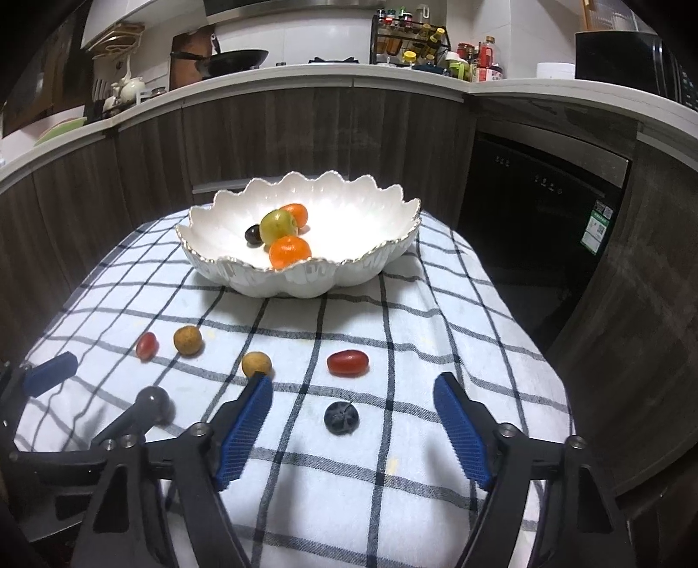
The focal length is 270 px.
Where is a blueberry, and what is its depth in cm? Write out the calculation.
Pixel: (340, 417)
Edges: (323, 418), (359, 418)
Apparent size = 359 - 323 = 36 px
Physical size ~ 2.2 cm
Distance = focal length * physical size / apparent size = 270 * 2.2 / 36 = 16.5 cm
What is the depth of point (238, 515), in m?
0.106
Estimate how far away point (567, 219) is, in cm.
36.5
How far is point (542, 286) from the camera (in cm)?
46.6
